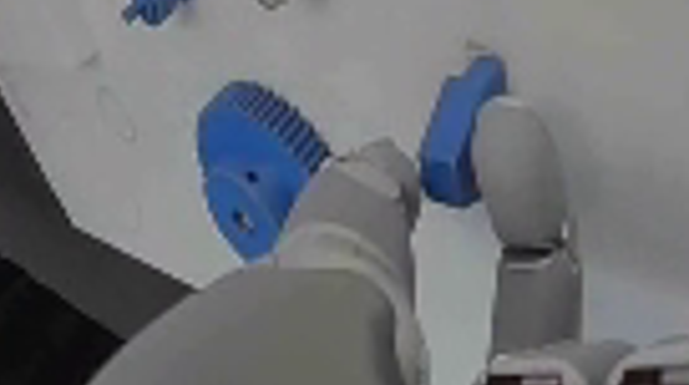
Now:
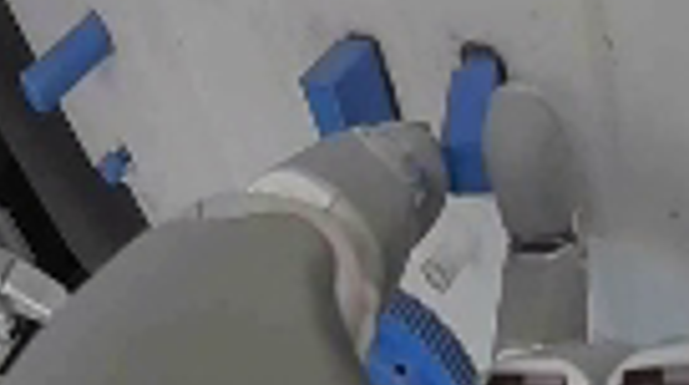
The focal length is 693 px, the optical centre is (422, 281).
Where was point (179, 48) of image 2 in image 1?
out of view
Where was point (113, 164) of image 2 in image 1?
out of view
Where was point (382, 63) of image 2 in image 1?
out of view
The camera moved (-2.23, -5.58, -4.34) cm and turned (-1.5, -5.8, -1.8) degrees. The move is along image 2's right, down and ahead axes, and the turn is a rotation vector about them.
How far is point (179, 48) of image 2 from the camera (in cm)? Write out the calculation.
Match in image 1: out of view, so can't triangulate
Depth by eye ≈ 24.1 cm
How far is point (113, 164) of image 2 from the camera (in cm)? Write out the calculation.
Match in image 1: out of view, so can't triangulate
Depth by eye ≈ 31.1 cm
